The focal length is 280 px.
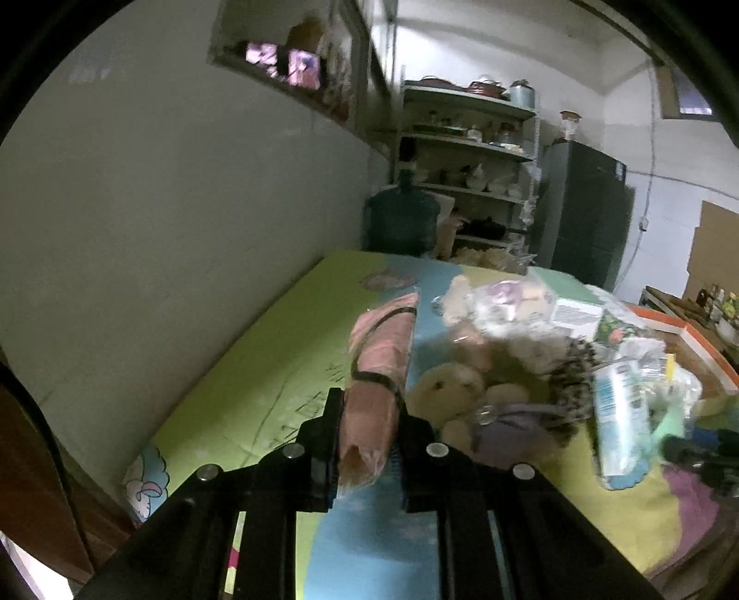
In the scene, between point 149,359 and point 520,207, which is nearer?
point 149,359

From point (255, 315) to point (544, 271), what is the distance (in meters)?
0.33

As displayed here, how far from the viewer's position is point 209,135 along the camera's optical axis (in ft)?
0.53

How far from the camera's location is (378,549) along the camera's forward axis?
0.330ft

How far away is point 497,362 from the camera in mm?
184

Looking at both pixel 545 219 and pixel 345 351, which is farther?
pixel 545 219

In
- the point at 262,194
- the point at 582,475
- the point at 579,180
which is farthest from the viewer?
the point at 579,180

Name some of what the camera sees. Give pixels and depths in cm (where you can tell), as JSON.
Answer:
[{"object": "grey wall", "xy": [184, 207], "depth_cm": 16.1}, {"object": "blue water jug", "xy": [402, 216]}, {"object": "dark fridge", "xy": [587, 207], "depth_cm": 141.3}]

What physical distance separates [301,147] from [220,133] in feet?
0.62

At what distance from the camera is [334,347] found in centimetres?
24.7

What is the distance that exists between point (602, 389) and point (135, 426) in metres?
0.30

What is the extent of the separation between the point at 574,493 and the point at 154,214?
1.036ft

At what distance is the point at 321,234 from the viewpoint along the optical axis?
0.49 m

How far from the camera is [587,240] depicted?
1.53 metres

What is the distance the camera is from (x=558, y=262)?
165.7 cm

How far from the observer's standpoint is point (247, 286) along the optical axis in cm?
27.2

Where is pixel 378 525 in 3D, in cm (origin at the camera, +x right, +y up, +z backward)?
(0.6, -9.9, -11.2)

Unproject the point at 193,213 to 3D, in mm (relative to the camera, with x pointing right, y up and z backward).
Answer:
(-130, 82, -173)
